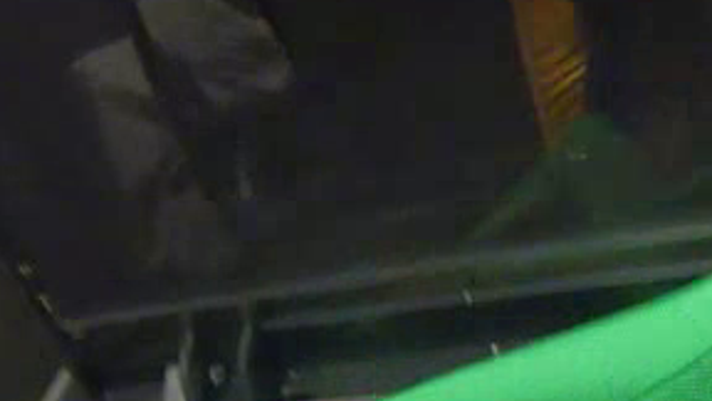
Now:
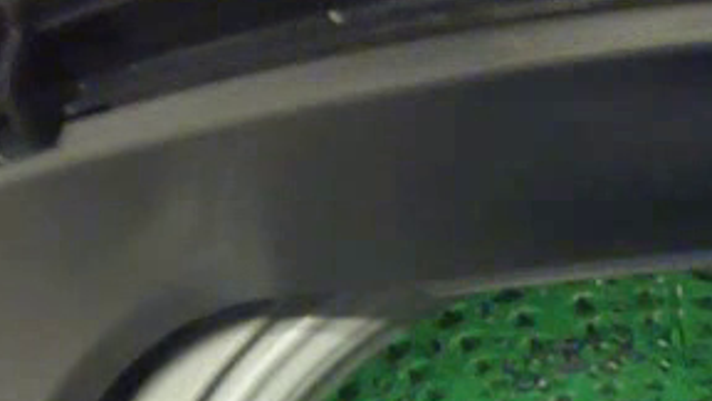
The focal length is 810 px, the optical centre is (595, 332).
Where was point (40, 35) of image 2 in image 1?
[266, 332]
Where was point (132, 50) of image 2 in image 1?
[335, 356]
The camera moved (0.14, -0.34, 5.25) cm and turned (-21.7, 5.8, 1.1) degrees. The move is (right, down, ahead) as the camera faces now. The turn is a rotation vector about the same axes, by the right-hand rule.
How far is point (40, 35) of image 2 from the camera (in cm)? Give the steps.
Match in image 1: (266, 332)
Lens distortion: too large to triangulate
Estimated depth ≈ 11.5 cm
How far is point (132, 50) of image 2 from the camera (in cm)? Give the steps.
Match in image 1: (335, 356)
Lens distortion: too large to triangulate
Estimated depth ≈ 12.4 cm
